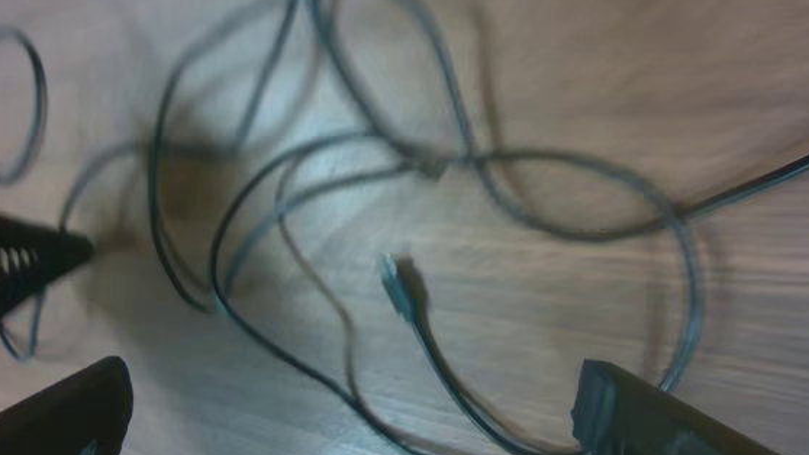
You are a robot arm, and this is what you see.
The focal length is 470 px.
if the hand moves 16cm straight ahead, does it still fall short of the metal-tipped plug
Return a boolean.
false
Whether the metal-tipped plug is to the gripper's right. Return a boolean.
true
